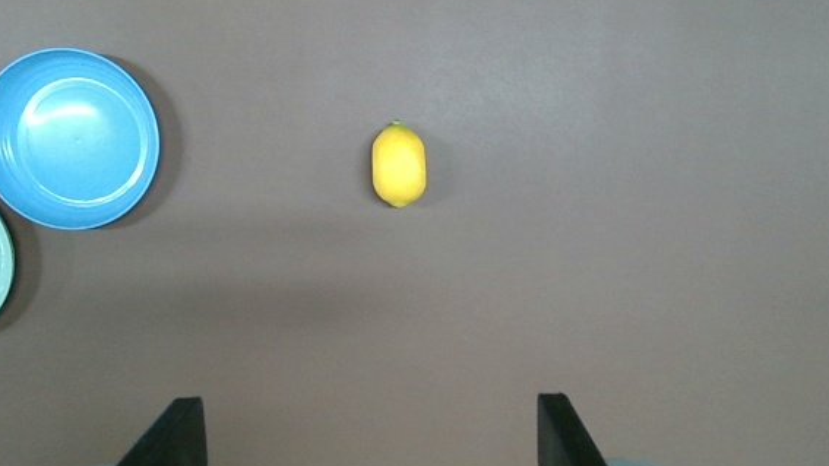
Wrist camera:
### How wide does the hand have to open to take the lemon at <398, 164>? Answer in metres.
0.060

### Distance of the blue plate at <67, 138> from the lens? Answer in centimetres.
62.5

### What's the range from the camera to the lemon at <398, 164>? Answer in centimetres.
58.6

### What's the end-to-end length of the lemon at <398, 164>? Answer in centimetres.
9.1

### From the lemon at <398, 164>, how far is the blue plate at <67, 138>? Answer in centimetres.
37.2

